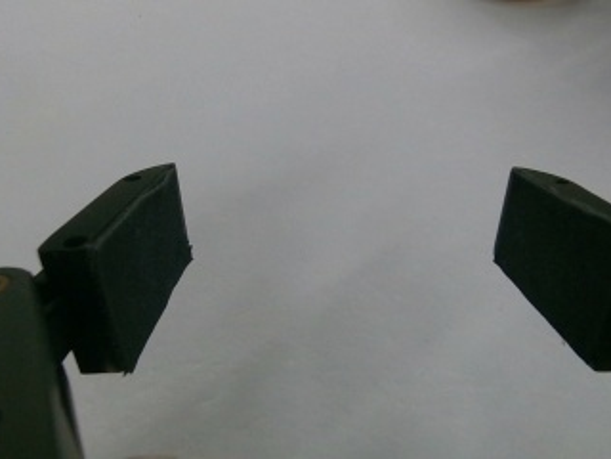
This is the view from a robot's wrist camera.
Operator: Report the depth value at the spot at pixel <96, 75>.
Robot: 0.231 m
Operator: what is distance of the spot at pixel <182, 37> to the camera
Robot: 0.252 m
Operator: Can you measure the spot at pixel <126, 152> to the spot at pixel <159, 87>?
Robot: 0.048 m
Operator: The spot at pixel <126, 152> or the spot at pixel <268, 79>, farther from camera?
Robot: the spot at pixel <268, 79>
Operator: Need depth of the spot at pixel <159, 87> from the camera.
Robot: 0.227 m
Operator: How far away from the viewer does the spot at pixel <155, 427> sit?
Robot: 0.136 m
